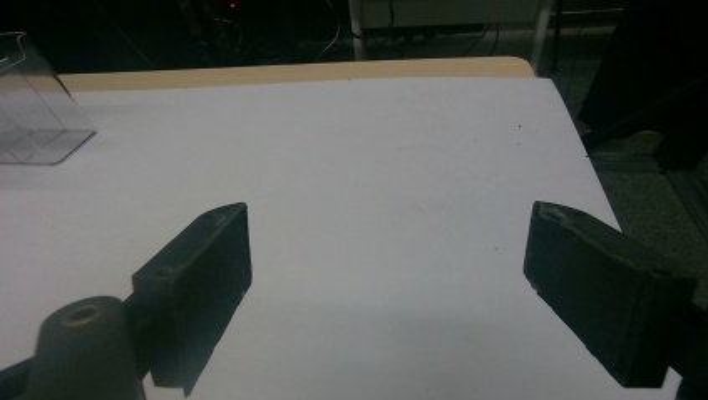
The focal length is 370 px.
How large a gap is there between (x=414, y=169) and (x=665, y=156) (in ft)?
4.245

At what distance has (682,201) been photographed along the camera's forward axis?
1.094 m

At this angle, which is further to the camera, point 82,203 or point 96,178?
point 96,178

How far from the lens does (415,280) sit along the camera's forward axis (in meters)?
0.209

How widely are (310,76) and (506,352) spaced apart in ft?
1.244

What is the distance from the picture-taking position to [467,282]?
204mm

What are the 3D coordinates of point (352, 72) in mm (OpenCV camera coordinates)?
(-2, -155, 444)

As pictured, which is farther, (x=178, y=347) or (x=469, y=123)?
(x=469, y=123)

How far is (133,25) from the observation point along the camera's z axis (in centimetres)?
131.6

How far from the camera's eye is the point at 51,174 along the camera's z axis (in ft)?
1.091

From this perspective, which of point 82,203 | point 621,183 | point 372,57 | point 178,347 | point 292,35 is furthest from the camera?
point 372,57

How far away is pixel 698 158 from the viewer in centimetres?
112.0

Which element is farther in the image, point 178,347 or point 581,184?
point 581,184

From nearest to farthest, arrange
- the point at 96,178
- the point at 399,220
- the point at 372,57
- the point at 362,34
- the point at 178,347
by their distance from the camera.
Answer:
1. the point at 178,347
2. the point at 399,220
3. the point at 96,178
4. the point at 362,34
5. the point at 372,57

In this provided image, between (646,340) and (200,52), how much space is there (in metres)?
1.826

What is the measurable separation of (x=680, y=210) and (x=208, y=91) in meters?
1.325

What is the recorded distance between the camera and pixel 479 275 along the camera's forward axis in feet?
0.677

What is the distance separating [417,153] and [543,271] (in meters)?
0.208

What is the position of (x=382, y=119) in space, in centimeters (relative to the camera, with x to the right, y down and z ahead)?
(2.6, -7.3, 33.1)

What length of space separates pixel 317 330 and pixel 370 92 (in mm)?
252

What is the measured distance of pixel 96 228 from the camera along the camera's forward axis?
0.893 ft

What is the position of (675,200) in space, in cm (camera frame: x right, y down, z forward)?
(98.4, 0.0, 110.4)

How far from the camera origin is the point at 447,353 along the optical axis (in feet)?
0.580
